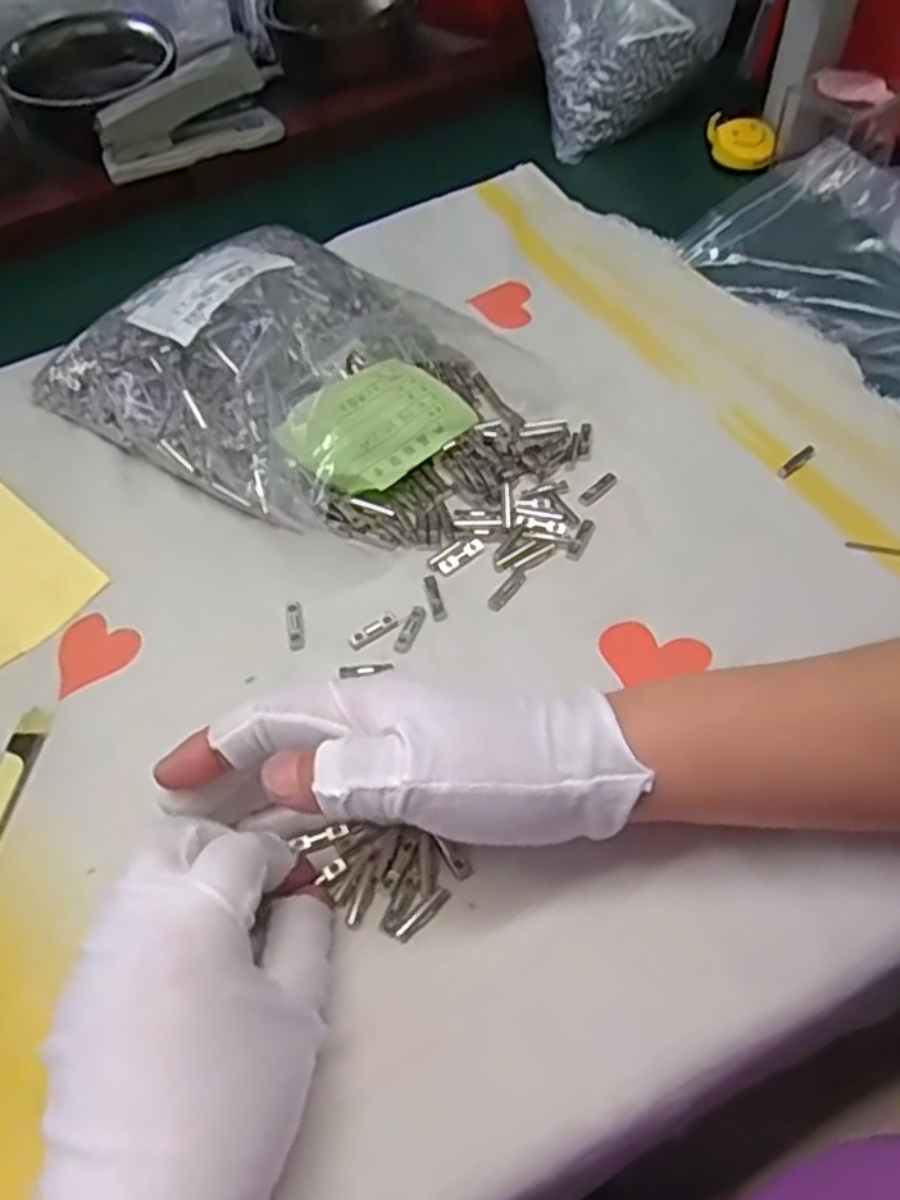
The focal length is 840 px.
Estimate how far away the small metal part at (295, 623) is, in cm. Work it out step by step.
Edge pixels: (293, 601), (297, 651)
True span ≈ 2.2 cm
Span in pixels = sqrt((297 - 293)^2 + (651 - 601)^2) = 50 px
Depth = focal length * true span / span in pixels = 840 * 2.2 / 50 = 37.0 cm
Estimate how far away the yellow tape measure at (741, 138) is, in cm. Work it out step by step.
Edge pixels: (706, 141), (777, 141)
True span ≈ 4.9 cm
Span in pixels = 777 - 706 = 71 px
Depth = focal length * true span / span in pixels = 840 * 4.9 / 71 = 58.0 cm
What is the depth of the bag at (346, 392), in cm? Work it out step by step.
Edge pixels: (103, 314), (581, 554)
True span ≈ 28.1 cm
Span in pixels = sqrt((581 - 103)^2 + (554 - 314)^2) = 535 px
Depth = focal length * true span / span in pixels = 840 * 28.1 / 535 = 44.1 cm
